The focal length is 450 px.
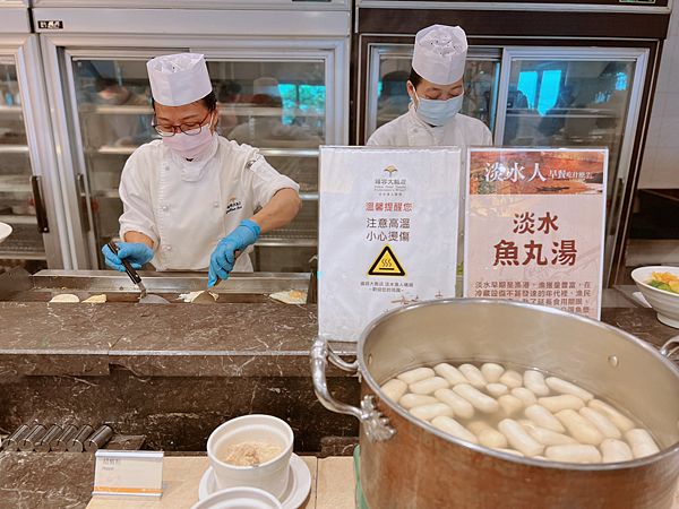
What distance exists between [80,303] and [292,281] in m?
0.80

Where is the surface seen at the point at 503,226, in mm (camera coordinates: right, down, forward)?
(350, -59, 960)

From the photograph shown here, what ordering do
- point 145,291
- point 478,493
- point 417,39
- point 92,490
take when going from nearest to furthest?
point 478,493
point 92,490
point 145,291
point 417,39

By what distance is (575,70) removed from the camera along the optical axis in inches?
124

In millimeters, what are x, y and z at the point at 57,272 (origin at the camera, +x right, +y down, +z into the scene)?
(-1210, 75, 1922)

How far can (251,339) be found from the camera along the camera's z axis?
3.59ft

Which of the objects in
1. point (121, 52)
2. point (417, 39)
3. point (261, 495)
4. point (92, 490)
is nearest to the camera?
point (261, 495)

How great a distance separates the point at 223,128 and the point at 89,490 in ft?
9.14

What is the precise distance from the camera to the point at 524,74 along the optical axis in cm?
306

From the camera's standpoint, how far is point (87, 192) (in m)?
3.14

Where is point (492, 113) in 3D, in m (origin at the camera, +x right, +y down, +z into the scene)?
(1.04, -0.96, 3.04)

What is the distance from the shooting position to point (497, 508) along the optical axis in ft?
1.65

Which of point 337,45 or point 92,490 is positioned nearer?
point 92,490

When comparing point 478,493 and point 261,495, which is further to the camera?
point 261,495

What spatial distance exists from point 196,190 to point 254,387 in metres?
1.53

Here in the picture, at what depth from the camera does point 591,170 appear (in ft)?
3.07

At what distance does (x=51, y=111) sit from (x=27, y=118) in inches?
6.5

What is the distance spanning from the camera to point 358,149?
935 millimetres

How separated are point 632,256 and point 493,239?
12.8ft

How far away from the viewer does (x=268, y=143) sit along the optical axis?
3340 mm

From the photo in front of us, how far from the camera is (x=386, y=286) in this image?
3.20 ft

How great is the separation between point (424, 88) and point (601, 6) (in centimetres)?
135
